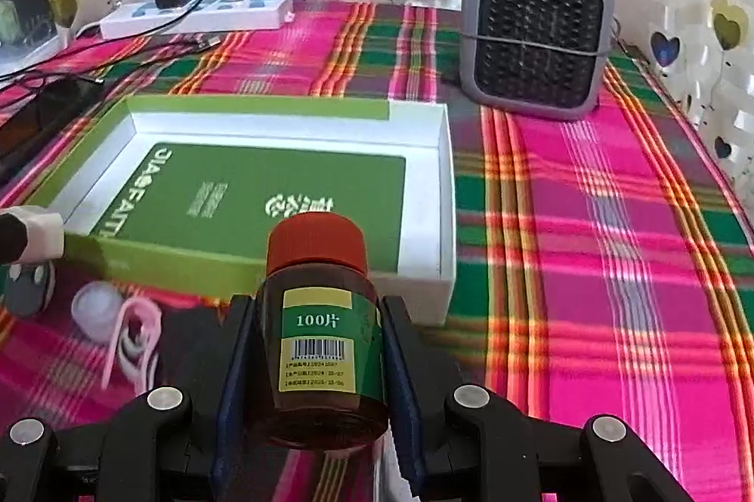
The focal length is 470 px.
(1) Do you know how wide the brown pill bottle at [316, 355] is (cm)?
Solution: I'd say 2.6 cm.
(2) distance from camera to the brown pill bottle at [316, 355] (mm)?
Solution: 89 mm or so.
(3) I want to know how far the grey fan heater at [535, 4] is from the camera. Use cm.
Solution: It's 28.0 cm away.
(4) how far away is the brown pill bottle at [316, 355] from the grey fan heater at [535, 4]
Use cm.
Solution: ~29.6 cm
